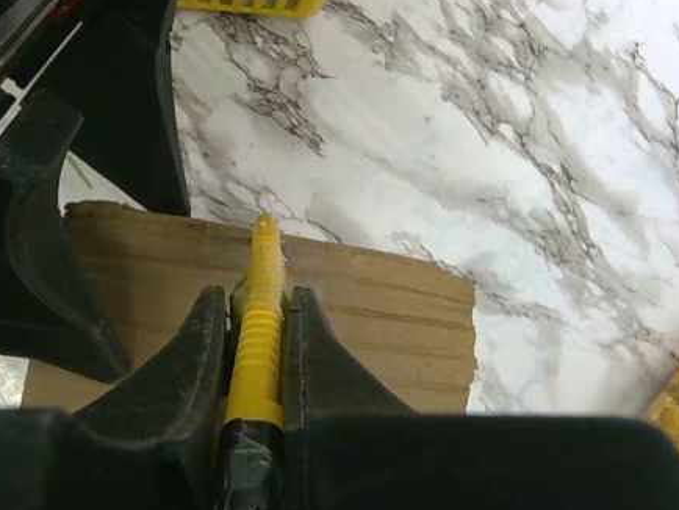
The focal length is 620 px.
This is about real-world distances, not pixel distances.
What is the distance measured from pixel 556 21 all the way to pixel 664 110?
106mm

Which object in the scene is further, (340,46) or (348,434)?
(340,46)

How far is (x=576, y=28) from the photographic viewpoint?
47.1cm

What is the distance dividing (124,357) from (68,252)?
58mm

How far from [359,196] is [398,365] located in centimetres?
20.9

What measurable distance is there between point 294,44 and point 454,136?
0.131 metres

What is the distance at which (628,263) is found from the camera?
0.453 metres

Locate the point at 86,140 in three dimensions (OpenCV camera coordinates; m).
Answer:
(-0.096, -0.044, 0.224)

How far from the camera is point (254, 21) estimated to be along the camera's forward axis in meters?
0.422

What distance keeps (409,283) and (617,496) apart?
19.7cm

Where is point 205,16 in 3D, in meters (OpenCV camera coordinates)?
(-0.094, -0.168, 0.416)

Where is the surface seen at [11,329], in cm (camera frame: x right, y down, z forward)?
(-9.7, 2.2, 17.4)

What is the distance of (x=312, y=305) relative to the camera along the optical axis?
13.0cm

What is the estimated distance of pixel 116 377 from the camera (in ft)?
0.663

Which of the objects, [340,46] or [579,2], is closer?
[340,46]

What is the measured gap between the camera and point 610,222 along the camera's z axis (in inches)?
17.90

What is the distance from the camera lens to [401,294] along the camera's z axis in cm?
23.0

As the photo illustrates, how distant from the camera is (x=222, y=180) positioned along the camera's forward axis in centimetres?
40.5

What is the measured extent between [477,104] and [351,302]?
272 mm

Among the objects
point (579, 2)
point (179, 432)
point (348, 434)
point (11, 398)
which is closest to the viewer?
point (348, 434)

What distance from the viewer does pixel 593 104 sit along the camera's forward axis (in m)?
0.465

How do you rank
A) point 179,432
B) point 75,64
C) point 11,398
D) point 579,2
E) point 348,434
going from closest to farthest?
point 348,434 < point 179,432 < point 75,64 < point 11,398 < point 579,2
